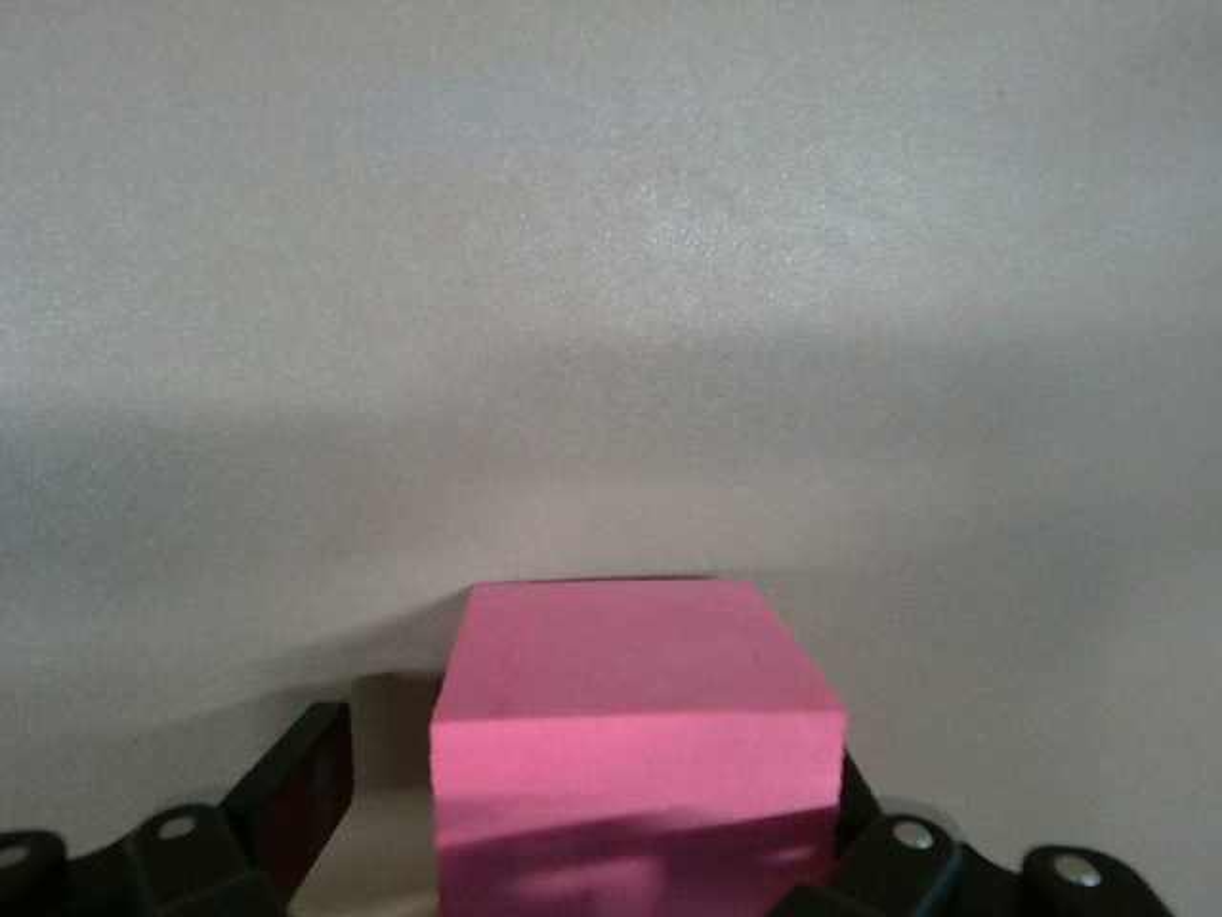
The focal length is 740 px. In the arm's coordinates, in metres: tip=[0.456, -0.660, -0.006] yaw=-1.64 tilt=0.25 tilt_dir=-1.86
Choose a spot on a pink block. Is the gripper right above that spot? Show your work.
Pink block: at (638, 734)
Spot straight below the gripper: (570, 746)
Gap right in the picture ≈ 0.002 m
Gap up in the picture ≈ 0.030 m
Picture right, in the arm's axes = (cos(yaw), sin(yaw)) = (cos(-1.64), sin(-1.64)) = (-0.069, -0.998)
Picture up, in the arm's axes = (-sin(yaw), cos(yaw)) = (0.998, -0.069)
Move = gap right * picture right + gap up * picture up = 0.002 * (-0.069, -0.998) + 0.030 * (0.998, -0.069) = (0.030, -0.004) m
New position = tip + move = (0.456, -0.660) + (0.030, -0.004) = (0.486, -0.664) m
Length of the move = sqrt(0.030^2 + (-0.004)^2) = 0.030 m
Lined up (within 0.02 m)? 0.030 >= 0.02, so no
